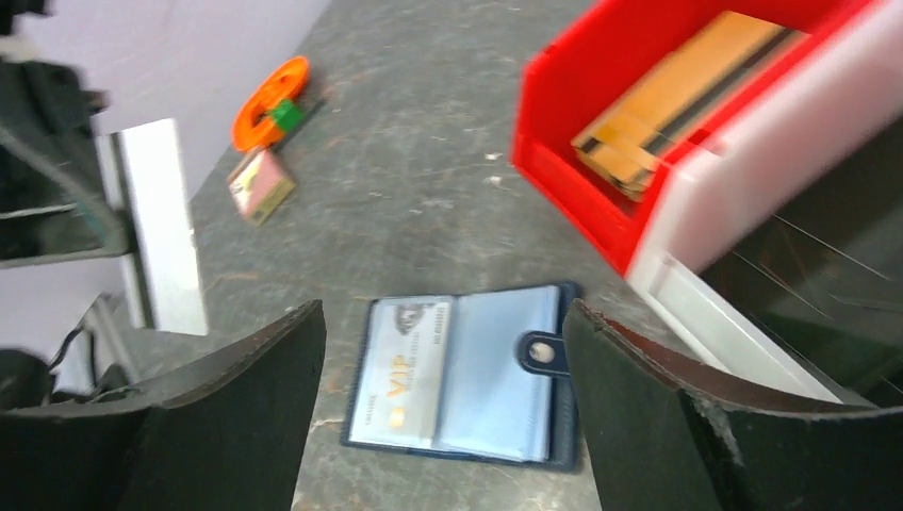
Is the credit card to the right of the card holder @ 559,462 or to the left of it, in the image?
Left.
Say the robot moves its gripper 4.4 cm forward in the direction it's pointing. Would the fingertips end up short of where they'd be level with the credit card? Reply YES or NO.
NO.
